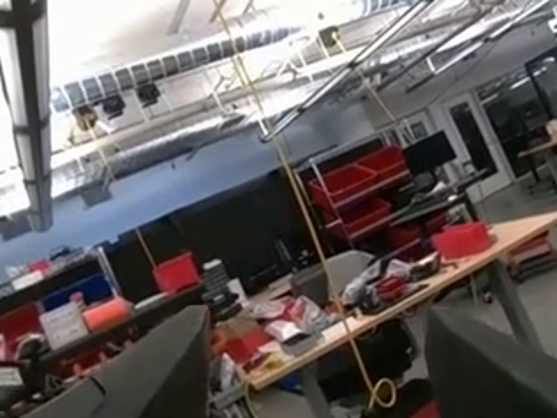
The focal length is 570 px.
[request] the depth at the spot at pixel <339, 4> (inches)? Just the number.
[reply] 181.2
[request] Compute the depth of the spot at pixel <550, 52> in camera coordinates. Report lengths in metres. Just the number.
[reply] 5.654
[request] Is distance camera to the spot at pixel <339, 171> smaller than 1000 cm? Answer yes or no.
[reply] yes
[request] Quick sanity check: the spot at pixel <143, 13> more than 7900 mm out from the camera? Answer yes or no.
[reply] no
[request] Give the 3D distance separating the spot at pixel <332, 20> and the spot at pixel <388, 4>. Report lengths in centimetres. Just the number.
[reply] 60.1
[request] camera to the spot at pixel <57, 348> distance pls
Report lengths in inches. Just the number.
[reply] 80.1
